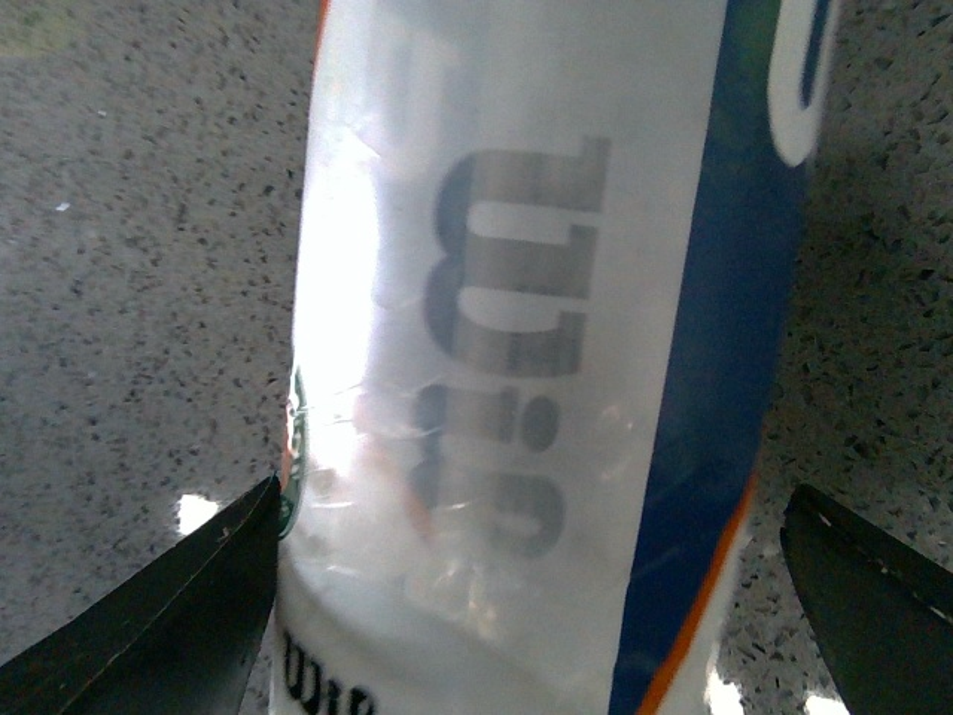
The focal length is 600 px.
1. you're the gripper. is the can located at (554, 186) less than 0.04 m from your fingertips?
no
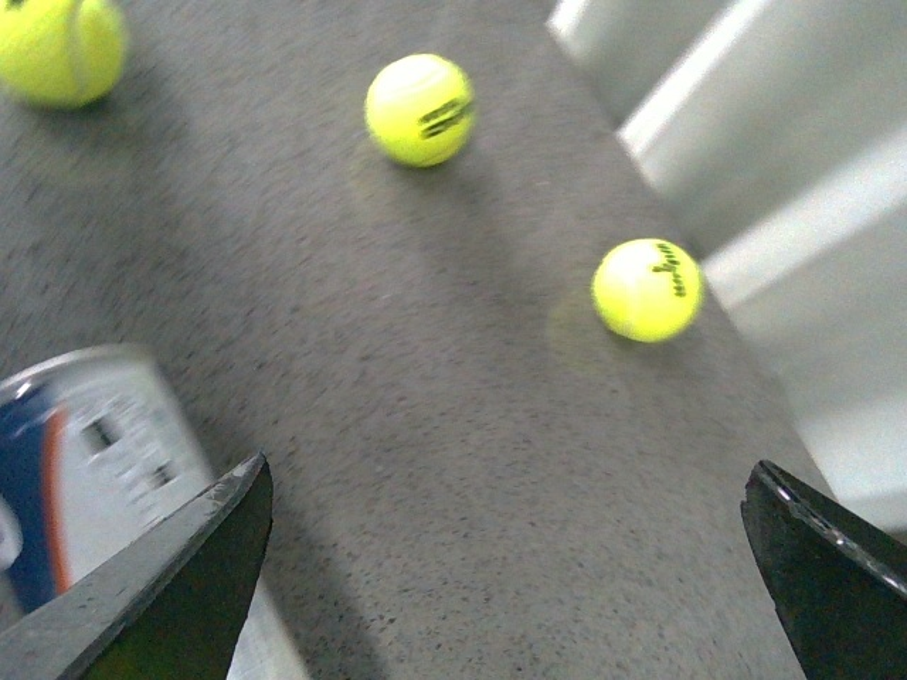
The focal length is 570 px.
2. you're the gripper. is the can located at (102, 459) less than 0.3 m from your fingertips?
yes
